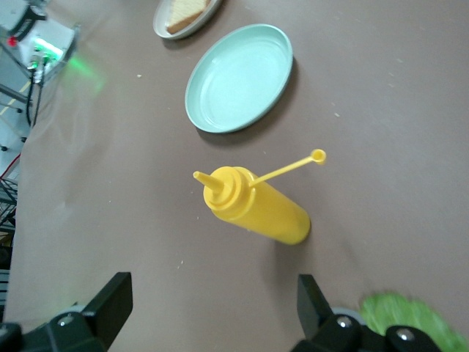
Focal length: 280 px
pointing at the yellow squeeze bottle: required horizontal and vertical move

1.4 cm right, 3.7 cm up

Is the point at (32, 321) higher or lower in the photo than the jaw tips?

lower

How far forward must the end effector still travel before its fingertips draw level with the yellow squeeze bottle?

6.0 cm

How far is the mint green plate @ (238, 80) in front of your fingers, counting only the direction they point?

33.1 cm

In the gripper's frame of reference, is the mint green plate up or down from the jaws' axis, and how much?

18.4 cm up

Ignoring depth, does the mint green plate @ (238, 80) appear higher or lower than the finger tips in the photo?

higher

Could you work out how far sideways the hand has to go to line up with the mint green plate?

1.8 cm right

